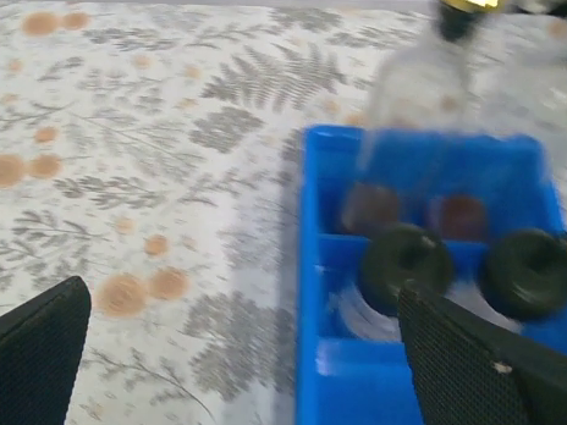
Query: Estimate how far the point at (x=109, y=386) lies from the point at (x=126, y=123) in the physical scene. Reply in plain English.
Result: The 3D distance between the point at (x=126, y=123) and the point at (x=109, y=386) comes to 26.1 cm.
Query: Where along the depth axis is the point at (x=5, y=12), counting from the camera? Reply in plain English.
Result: As far as I can tell, the point at (x=5, y=12) is 59.6 cm from the camera.
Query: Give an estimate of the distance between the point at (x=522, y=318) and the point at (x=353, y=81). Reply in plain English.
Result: A string stretched from the point at (x=522, y=318) to the point at (x=353, y=81) would measure 32.1 cm.
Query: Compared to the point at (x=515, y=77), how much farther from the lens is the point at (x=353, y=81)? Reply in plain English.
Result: Subtracting the depth of the point at (x=515, y=77) from that of the point at (x=353, y=81) gives 25.0 cm.
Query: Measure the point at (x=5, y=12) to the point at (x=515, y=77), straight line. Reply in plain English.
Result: Between the point at (x=5, y=12) and the point at (x=515, y=77), the distance is 55.8 cm.
